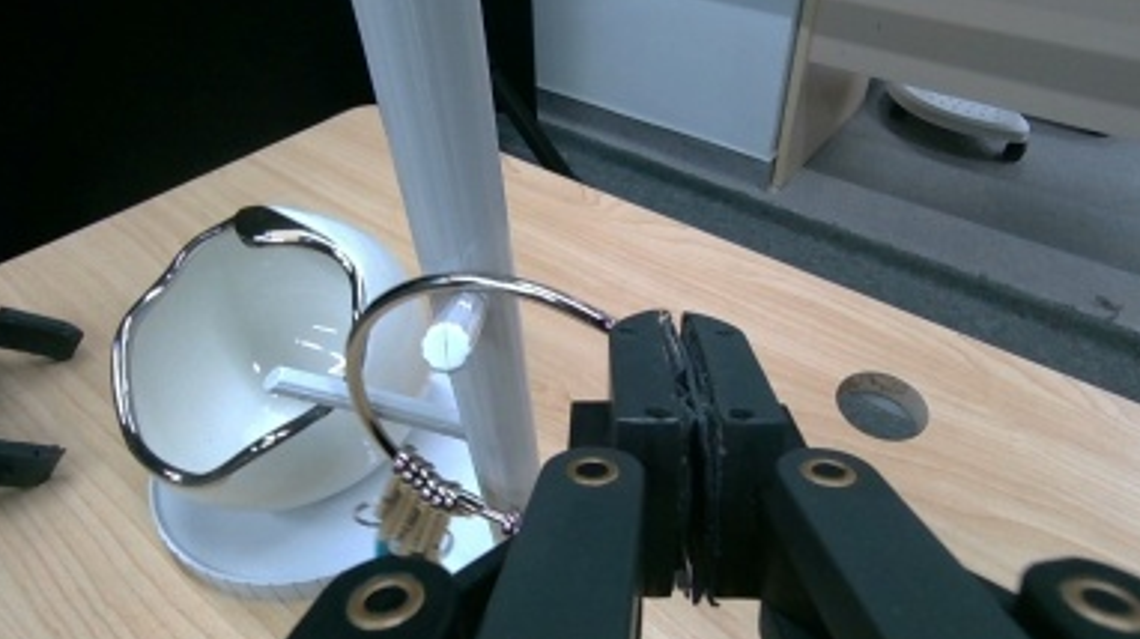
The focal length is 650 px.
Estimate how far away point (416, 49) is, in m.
0.102
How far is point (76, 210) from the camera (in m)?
1.039
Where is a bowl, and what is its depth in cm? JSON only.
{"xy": [252, 306], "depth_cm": 32.4}
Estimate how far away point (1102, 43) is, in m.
1.111
